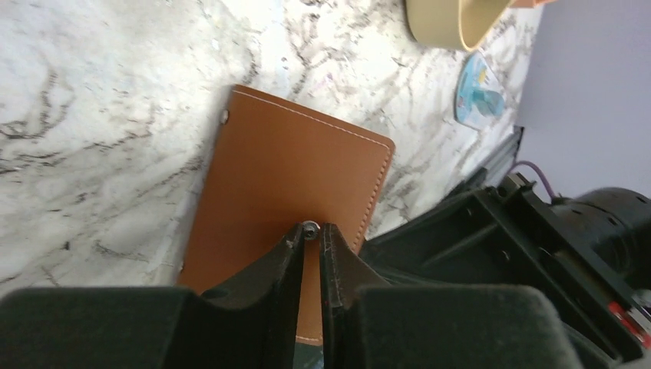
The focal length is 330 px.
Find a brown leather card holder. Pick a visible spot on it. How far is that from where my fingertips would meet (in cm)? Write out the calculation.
Where the fingertips would meet: pixel (312, 230), depth ~ 14.9 cm
Brown leather card holder: pixel (299, 165), depth ~ 14.9 cm
Ahead = object depth - fingertip depth = 14.9 - 14.9 = 0.0 cm
Right of the fingertips ~ -0.6 cm
Down from the fingertips ~ -2.9 cm
Straight-line distance = sqrt(ahead**2 + right**2 + down**2) = sqrt(0.0**2 + (-0.6)**2 + (-2.9)**2) = 3.0 cm
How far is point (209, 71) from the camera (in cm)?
14.3
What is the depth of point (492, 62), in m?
0.43
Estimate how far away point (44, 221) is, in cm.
11.4
